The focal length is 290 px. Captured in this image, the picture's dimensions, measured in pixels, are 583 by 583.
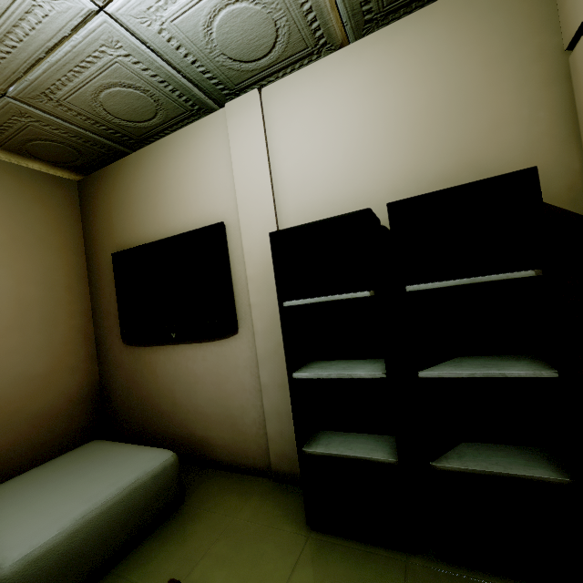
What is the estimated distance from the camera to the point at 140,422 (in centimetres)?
273

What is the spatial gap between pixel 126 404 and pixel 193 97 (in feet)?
8.95

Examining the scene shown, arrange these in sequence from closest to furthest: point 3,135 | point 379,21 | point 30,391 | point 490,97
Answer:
point 490,97 < point 379,21 < point 3,135 < point 30,391

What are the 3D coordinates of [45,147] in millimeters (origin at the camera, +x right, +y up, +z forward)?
(-2037, 1194, 2410)

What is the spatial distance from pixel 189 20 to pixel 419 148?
140 centimetres

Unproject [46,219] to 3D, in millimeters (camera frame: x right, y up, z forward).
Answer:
(-2309, 673, 2742)

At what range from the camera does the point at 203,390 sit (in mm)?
2391

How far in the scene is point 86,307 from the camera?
9.71 feet

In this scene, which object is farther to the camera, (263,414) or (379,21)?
(263,414)

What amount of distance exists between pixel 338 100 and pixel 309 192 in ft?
1.91

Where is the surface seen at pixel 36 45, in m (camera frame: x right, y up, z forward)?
(-1.35, 1.31, 1.55)

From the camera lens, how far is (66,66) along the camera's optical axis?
1698 mm

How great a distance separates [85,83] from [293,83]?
1.32 m

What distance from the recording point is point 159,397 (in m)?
2.61

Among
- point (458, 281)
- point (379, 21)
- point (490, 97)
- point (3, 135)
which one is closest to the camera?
point (458, 281)

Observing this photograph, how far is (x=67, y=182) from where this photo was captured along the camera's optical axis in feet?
9.70

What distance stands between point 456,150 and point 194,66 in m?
1.64

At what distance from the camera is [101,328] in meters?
2.94

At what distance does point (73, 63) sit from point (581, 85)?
260cm

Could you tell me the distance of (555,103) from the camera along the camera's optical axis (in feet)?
4.58

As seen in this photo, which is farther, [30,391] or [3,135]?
[30,391]

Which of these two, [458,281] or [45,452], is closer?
[458,281]

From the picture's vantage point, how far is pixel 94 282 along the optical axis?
297 centimetres
